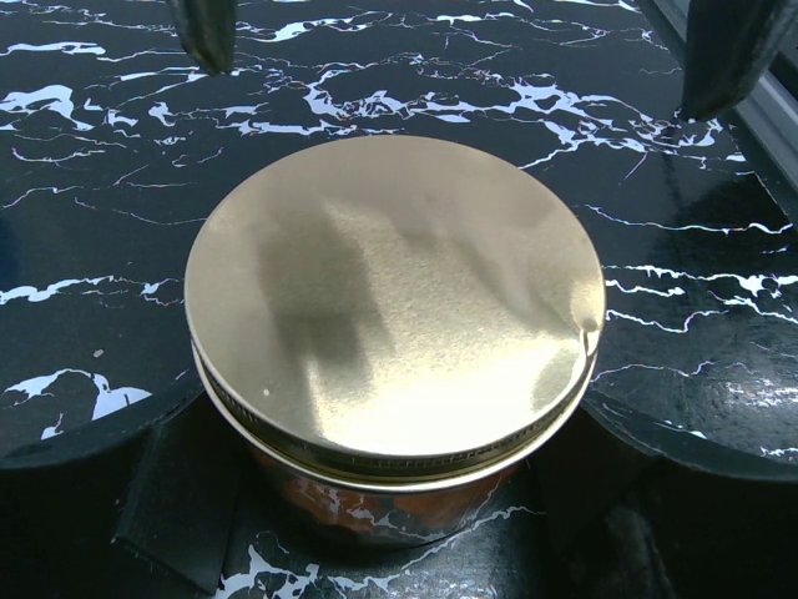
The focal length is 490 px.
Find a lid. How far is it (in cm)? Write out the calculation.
Position in the image: (394, 296)
Edge pixels: (186, 306), (604, 306)
Span in the image = 604 − 186 = 418 px
Actual span ≈ 7.6 cm
Distance = focal length × actual span ÷ span in the image = 490 × 7.6 ÷ 418 = 8.9 cm
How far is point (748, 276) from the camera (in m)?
0.19
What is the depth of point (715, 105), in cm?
8.6
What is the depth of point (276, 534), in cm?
12.6
